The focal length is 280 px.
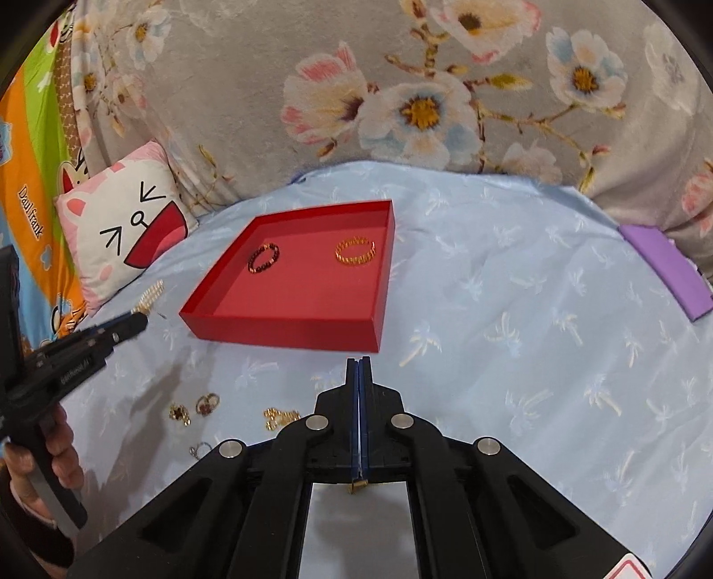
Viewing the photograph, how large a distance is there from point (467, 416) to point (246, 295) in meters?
0.316

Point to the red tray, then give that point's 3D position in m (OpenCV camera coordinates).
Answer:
(285, 332), at (-0.071, 0.032, 0.264)

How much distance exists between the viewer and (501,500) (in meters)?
0.046

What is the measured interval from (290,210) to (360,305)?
0.739 feet

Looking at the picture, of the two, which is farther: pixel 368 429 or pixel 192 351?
pixel 192 351

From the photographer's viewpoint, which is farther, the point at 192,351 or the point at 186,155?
the point at 186,155

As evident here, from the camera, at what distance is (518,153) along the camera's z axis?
0.392 metres

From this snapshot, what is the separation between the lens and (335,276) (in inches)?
14.29

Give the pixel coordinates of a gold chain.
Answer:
(281, 417)

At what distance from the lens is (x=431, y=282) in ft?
1.065

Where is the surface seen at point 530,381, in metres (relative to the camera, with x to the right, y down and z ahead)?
(0.155, 0.074, 0.207)

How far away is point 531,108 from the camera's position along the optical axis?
0.307m

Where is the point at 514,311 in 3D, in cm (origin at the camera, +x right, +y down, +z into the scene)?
(16.9, 1.3, 26.5)

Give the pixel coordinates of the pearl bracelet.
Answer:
(152, 294)

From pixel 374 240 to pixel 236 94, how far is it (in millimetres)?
407

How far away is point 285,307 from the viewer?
0.338 meters

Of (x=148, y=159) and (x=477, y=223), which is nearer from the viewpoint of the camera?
(x=477, y=223)

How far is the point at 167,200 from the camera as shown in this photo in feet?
1.716

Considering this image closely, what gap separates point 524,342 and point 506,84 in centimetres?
39.7

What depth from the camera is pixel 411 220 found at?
0.409 metres
